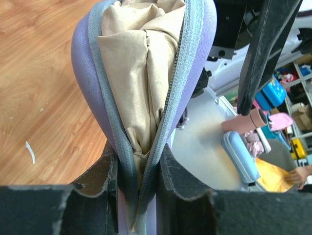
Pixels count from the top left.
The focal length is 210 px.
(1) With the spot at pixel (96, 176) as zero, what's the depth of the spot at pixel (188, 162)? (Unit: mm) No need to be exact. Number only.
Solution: 467
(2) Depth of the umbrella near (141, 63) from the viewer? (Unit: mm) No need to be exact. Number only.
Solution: 82
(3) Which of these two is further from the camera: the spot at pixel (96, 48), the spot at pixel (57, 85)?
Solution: spot at pixel (57, 85)
